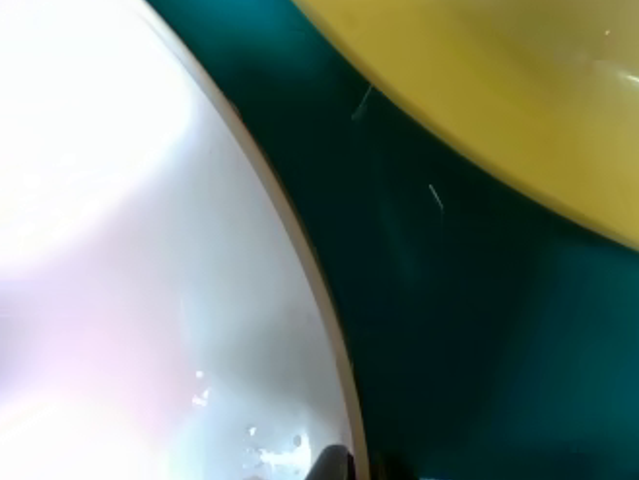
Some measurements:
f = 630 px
Depth of pixel 150,319 from the viewer? -> 11.1 centimetres
In the actual world, pixel 28,245 is how far from pixel 14,379? -> 2.7 centimetres
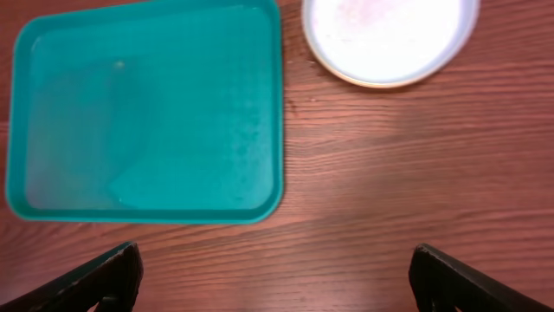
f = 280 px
Depth of pixel 63,172 from the viewer? -> 40.3 centimetres
In the actual world, pixel 376,94 is how far from pixel 210,76? -> 21.4 centimetres
